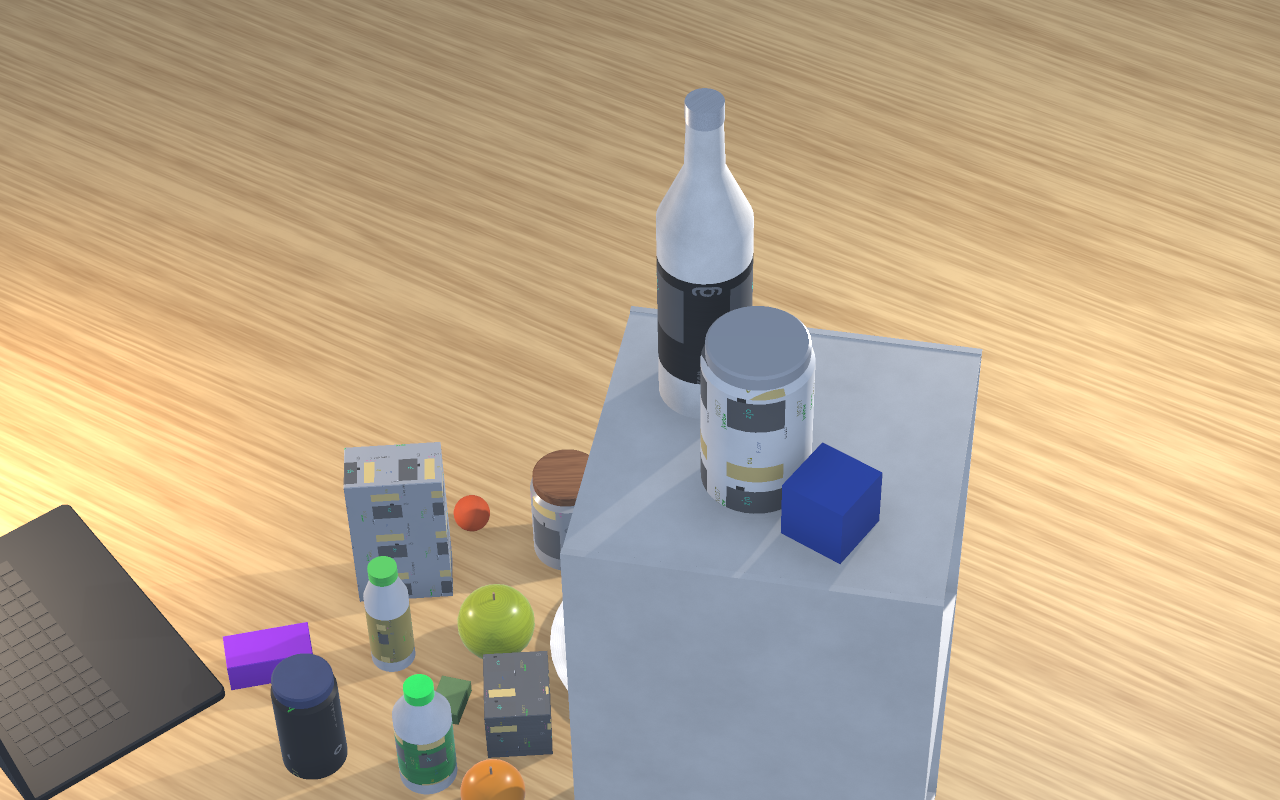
Prompt: From the camera, how far is the surface at (291, 771)? Give it in cm.
Response: The camera sees the surface at (291, 771) at a depth of 267cm.

Prompt: Estimate the distance from the camera to the ball near (471, 513). Give it in cm.
Response: Measured from the camera, the ball near (471, 513) is 288cm away.

Prompt: Which object, the jar near (308, 716) or the surface at (973, 300), has more distance to the camera?
Response: Checking the jar near (308, 716) against the surface at (973, 300), the farther from the camera turns out to be the surface at (973, 300).

